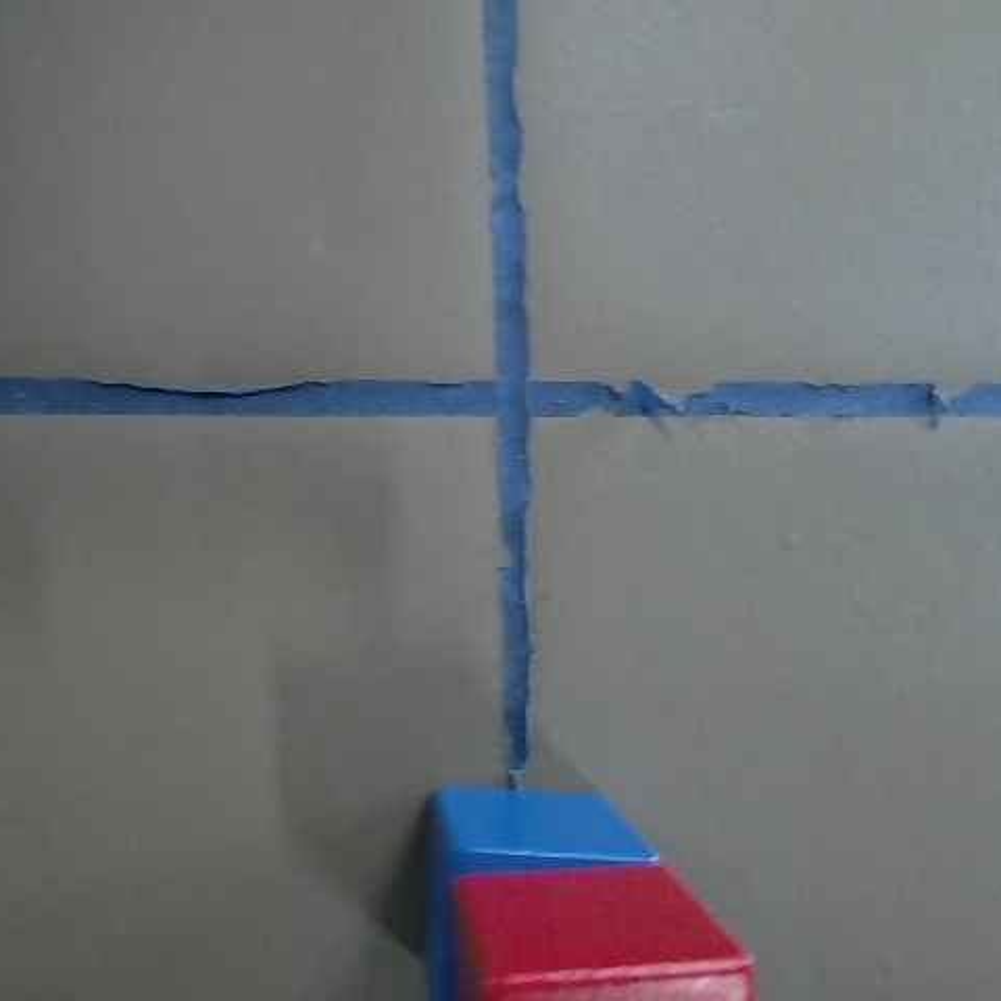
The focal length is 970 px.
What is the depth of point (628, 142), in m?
0.280
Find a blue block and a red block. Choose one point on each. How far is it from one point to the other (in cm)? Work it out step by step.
Blue block: at (482, 828), depth ~ 24.0 cm
Red block: at (622, 933), depth ~ 19.2 cm
Offset across the image ~ 2.5 cm
Depth offset = 24.0 - 19.2 = 4.8 cm
Distance = sqrt(offset across the image**2 + depth offset**2) = sqrt(2.5**2 + 4.8**2) = 5.4 cm
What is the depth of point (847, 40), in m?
0.286
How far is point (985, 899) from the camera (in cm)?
28.8
